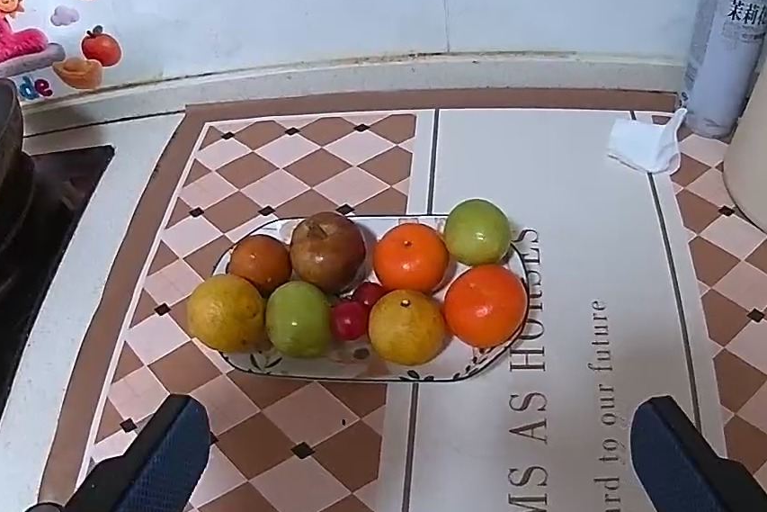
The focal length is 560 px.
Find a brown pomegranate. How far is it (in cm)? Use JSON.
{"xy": [328, 250], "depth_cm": 44.2}
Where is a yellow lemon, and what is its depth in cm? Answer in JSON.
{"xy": [227, 313], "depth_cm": 39.9}
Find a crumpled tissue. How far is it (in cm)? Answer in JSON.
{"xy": [647, 145], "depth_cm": 54.7}
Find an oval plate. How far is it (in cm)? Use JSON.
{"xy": [477, 360], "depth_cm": 41.7}
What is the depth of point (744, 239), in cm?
47.8
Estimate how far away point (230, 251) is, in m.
0.493
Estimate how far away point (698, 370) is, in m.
0.411
